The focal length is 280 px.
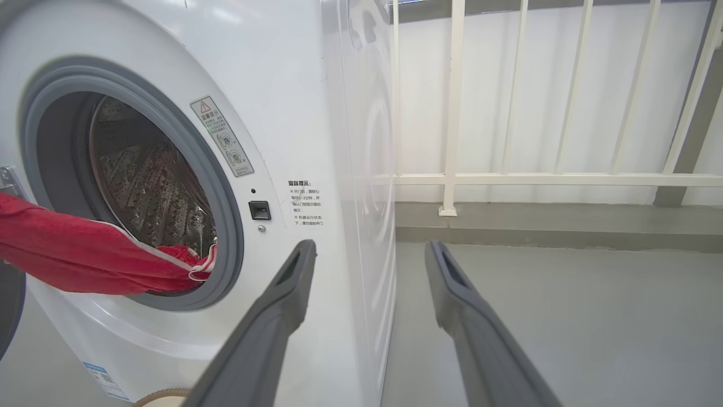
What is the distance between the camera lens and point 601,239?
1.009 meters

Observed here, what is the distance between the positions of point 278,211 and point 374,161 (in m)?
0.171

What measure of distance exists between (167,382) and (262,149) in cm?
49.5

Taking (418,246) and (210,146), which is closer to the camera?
(210,146)

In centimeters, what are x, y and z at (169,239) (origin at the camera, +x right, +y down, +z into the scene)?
(-46.3, 3.3, 66.3)

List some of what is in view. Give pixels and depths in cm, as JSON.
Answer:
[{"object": "white railing", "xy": [451, 113], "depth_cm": 106.1}]

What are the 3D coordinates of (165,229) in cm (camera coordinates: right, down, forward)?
(-47.5, 0.9, 66.7)

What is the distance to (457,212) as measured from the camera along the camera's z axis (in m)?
1.246

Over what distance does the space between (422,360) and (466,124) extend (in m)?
0.930

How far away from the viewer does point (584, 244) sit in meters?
1.028

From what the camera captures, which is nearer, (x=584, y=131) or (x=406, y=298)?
(x=406, y=298)

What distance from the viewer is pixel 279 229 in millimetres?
313

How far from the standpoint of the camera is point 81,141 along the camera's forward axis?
40.7 cm

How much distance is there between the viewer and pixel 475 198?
4.300ft

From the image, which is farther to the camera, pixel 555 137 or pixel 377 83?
pixel 555 137

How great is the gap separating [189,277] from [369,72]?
1.272 feet

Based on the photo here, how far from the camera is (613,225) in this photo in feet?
3.394

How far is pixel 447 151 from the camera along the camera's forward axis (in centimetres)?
112.6
